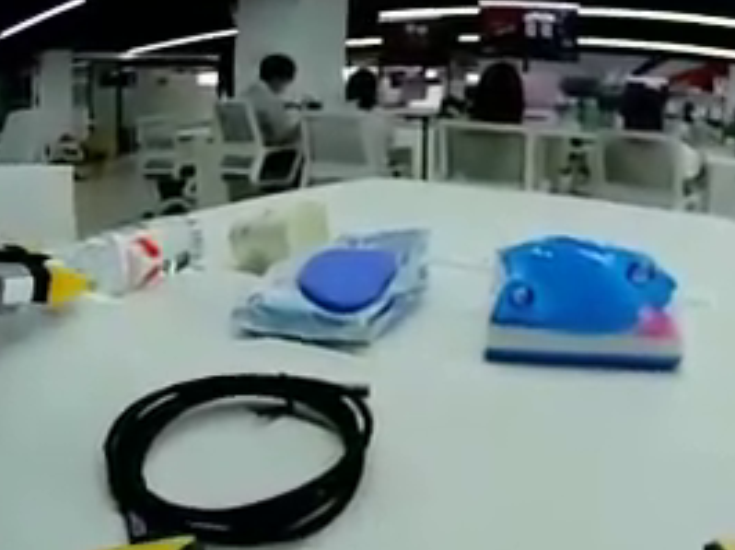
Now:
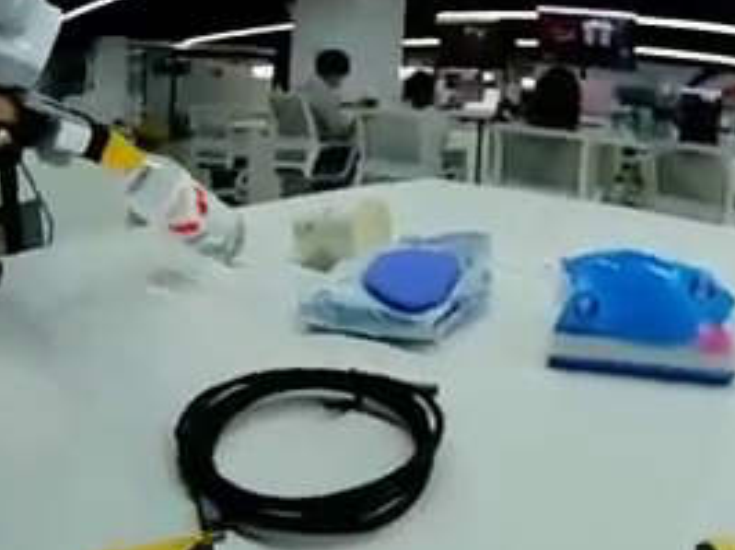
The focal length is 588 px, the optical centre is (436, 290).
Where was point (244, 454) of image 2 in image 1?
[172, 466]
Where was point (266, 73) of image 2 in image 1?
[211, 79]
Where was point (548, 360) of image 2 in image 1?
[485, 353]
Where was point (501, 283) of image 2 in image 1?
[438, 278]
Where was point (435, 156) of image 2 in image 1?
[381, 155]
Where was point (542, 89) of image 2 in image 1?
[486, 84]
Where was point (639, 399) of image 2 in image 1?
[580, 389]
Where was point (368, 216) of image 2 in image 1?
[304, 218]
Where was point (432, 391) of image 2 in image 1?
[362, 391]
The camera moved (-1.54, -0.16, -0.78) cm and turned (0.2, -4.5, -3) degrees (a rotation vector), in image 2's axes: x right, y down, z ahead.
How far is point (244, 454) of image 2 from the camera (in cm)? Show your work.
Same point in image 1: (172, 466)
Lens distortion: too large to triangulate
Depth ≈ 26.6 cm
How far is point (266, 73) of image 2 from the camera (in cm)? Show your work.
Same point in image 1: (211, 79)
Lens distortion: too large to triangulate
Depth ≈ 572.6 cm
